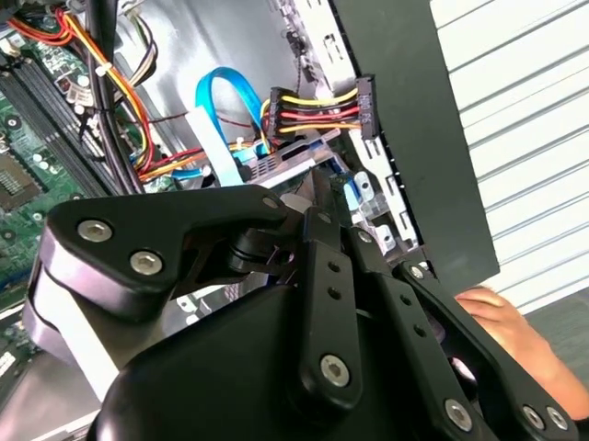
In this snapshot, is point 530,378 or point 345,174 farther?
point 345,174

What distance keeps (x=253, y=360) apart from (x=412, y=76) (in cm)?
13.7

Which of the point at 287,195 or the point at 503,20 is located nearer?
the point at 287,195

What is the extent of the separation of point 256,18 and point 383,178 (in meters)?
0.20

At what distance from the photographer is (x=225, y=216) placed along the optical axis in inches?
3.84

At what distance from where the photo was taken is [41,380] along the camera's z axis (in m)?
0.33

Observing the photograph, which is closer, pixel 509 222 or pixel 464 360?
pixel 464 360

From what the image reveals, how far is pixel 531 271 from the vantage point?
1.431 feet

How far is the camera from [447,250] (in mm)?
196

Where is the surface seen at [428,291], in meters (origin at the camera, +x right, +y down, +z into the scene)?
(0.042, 0.023, 0.112)

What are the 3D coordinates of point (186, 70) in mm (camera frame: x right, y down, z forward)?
(-89, -124, 303)

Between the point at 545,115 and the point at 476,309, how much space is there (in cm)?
21.8

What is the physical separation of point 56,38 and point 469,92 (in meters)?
0.34

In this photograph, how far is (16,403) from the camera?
12.46 inches

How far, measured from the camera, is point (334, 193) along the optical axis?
15.1 cm

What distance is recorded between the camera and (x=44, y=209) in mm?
322

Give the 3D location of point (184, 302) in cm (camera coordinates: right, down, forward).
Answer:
(-6.3, 4.9, 21.1)

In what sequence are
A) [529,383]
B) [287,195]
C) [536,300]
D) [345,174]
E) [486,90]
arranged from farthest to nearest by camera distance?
[536,300] → [486,90] → [345,174] → [287,195] → [529,383]

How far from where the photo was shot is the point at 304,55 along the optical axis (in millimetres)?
281

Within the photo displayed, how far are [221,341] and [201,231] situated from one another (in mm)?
33

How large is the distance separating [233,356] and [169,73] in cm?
29.3

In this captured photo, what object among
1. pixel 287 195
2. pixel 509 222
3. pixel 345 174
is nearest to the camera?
pixel 287 195

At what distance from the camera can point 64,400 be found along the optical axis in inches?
10.82
